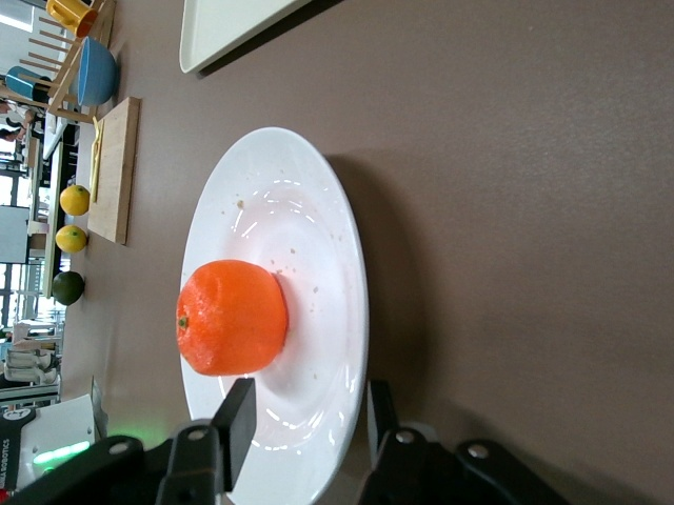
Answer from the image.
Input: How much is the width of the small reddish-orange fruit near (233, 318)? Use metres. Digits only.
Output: 0.066
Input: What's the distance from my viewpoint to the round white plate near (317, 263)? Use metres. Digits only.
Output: 0.238
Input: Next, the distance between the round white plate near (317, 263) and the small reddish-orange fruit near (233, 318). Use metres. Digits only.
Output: 0.057
